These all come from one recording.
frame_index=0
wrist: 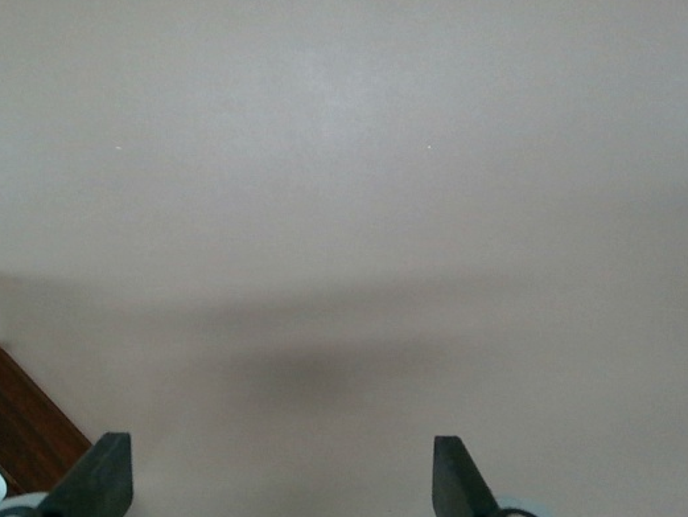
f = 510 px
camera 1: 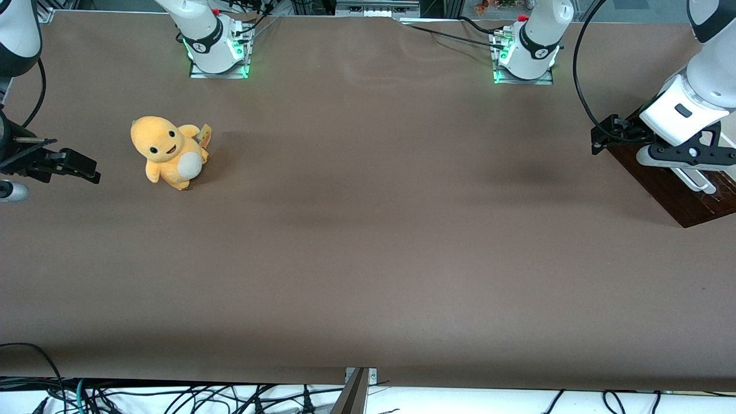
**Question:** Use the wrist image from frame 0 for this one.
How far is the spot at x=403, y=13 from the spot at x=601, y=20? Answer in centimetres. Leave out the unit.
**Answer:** 20.0

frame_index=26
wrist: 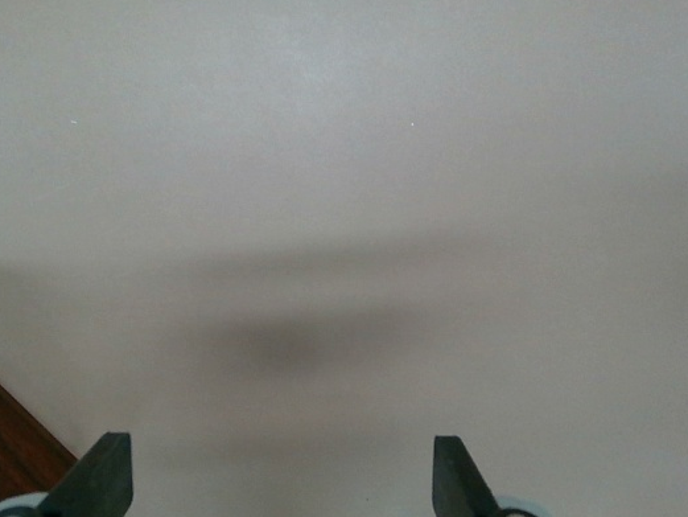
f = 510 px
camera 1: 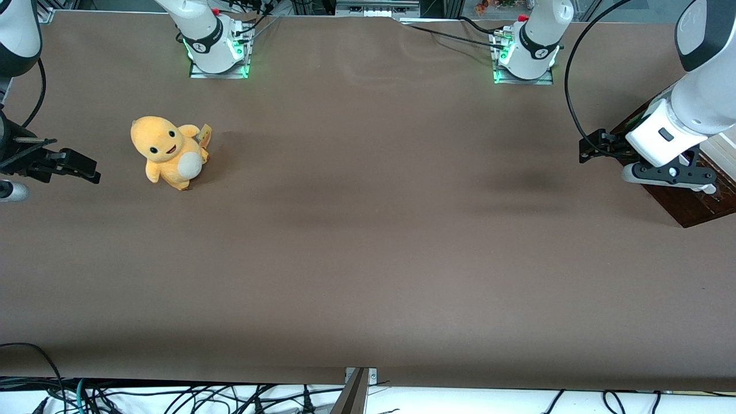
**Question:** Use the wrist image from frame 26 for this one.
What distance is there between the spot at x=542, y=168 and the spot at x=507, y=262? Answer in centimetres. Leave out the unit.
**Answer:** 10.2

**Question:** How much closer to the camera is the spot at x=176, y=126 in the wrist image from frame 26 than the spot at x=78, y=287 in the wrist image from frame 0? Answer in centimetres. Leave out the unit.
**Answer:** 7.5

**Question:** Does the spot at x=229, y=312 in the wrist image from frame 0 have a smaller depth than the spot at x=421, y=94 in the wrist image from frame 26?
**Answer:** no

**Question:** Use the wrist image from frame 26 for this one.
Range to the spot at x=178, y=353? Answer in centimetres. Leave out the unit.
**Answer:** 55.4

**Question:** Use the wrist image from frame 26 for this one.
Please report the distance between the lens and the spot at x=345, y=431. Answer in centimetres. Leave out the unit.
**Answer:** 58.9

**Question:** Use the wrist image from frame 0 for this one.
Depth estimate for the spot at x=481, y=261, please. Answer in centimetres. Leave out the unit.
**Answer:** 57.2

